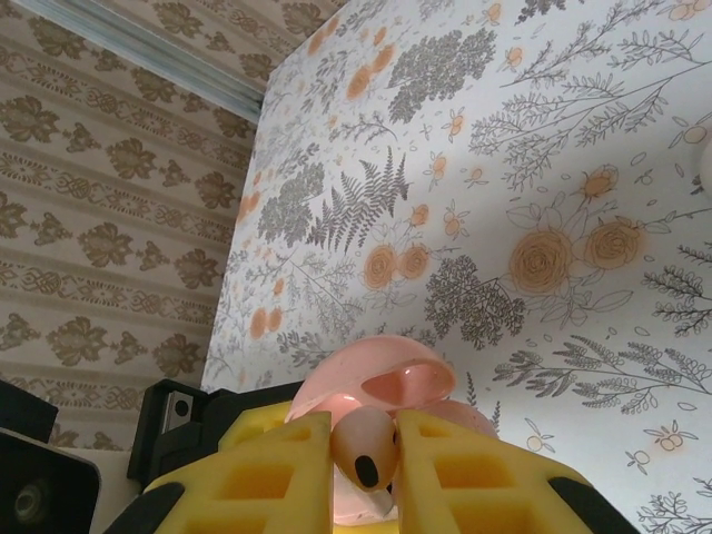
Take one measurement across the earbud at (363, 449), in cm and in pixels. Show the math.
Physical size ≈ 1.5 cm
Endpoints: (360, 408), (368, 491)
Size in the image = √((368 − 360)² + (491 − 408)²) = 83 px
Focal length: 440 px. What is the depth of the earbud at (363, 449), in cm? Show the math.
Distance from the camera = focal length × physical size / size in the image = 440 × 1.5 / 83 = 8.0 cm
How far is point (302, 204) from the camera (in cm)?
52.4
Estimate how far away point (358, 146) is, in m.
0.457
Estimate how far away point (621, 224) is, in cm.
23.1
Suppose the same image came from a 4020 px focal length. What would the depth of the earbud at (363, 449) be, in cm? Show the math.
Distance from the camera = focal length × physical size / size in the image = 4020 × 1.5 / 83 = 72.7 cm
